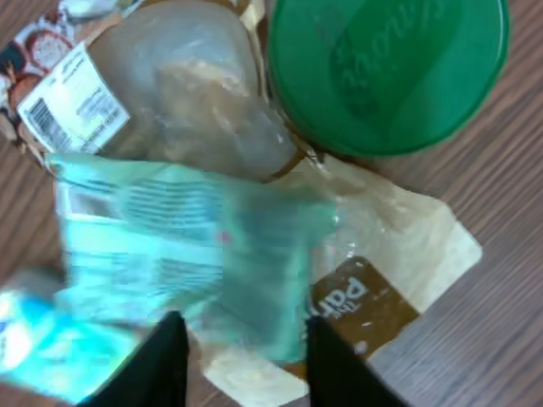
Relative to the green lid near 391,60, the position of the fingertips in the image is lower.
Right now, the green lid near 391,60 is 8.4 cm from the gripper tips.
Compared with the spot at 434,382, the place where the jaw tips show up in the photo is higher.
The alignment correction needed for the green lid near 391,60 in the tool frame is 3.8 cm right and 6.0 cm up.
